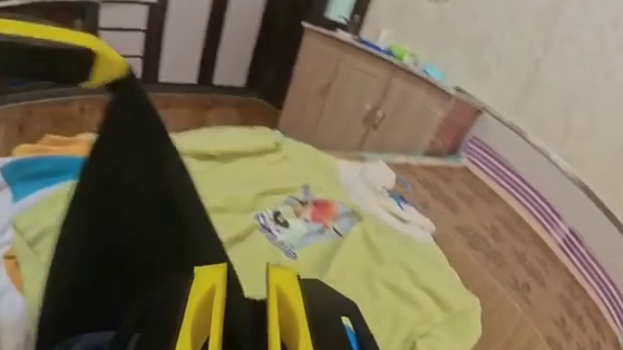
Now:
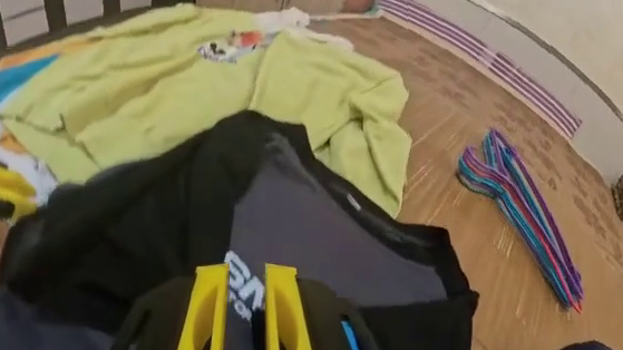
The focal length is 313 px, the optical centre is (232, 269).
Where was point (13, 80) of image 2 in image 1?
[47, 174]
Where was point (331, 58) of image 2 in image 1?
[407, 276]
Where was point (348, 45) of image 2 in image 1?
[428, 228]
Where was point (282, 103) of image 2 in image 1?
hidden
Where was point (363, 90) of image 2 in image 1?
[433, 325]
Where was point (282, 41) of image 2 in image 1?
[359, 236]
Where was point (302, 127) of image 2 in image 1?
out of view
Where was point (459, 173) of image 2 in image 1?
out of view
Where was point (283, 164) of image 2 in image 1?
out of view
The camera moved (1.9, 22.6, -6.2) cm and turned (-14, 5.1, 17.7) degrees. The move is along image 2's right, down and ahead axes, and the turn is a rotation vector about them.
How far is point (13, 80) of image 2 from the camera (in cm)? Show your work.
Match in image 1: (47, 174)
Lens distortion: too large to triangulate
Estimated depth ≈ 49.7 cm
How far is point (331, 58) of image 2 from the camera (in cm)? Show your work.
Match in image 1: (407, 276)
Lens distortion: too large to triangulate
Estimated depth ≈ 49.9 cm
